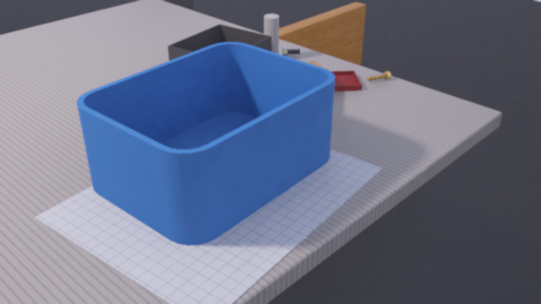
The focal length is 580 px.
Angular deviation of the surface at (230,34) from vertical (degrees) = 0
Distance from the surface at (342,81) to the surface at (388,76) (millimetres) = 84
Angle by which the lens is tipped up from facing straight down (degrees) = 59
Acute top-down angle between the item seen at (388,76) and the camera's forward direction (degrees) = 67
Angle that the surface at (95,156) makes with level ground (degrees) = 90
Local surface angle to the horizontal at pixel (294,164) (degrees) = 90
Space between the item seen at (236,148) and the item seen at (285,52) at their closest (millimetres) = 259
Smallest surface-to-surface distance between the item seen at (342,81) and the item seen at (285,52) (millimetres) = 106
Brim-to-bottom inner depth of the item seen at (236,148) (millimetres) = 115
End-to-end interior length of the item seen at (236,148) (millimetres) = 273
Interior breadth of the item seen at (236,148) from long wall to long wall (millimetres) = 201
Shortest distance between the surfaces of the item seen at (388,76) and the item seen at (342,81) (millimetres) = 17
